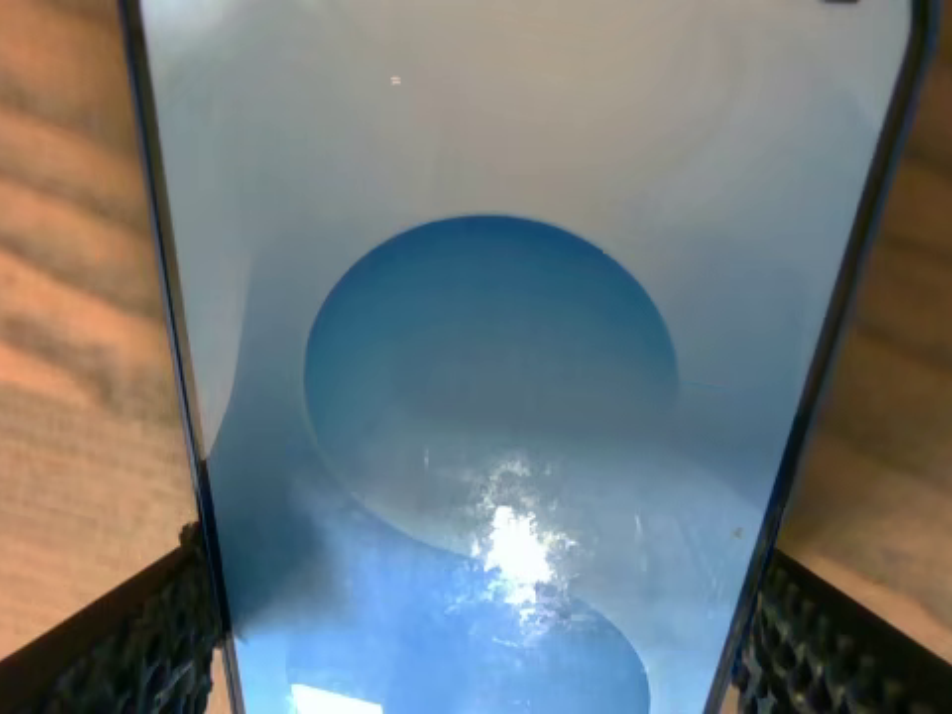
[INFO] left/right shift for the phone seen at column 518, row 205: right 0.5 centimeters
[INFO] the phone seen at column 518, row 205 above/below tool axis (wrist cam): up 5.7 centimeters
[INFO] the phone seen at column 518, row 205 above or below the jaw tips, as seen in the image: above
